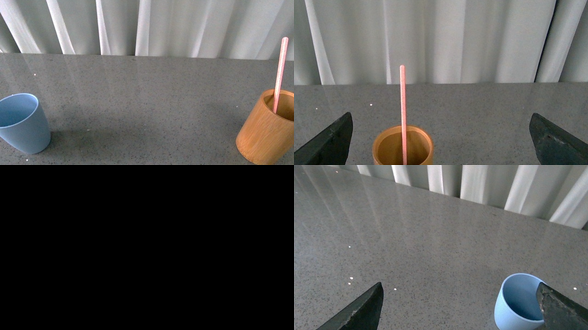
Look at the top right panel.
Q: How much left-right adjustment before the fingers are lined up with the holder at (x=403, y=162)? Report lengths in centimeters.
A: 3.4 to the left
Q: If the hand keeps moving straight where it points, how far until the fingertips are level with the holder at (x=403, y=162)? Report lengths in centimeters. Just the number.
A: 14.3
